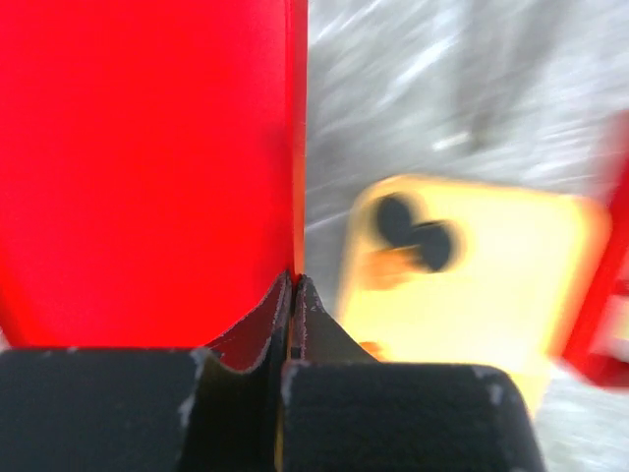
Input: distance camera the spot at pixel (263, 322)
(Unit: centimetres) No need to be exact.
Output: Looks like 10 cm.
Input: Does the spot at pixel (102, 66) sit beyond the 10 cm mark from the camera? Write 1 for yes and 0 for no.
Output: 1
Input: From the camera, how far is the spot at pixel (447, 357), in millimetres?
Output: Roughly 381 mm from the viewpoint.
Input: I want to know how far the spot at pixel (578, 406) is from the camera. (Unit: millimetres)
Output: 430 mm, roughly.
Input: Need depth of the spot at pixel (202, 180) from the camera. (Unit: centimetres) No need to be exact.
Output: About 18 cm.
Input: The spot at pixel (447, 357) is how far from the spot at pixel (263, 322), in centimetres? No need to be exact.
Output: That's roughly 34 cm.
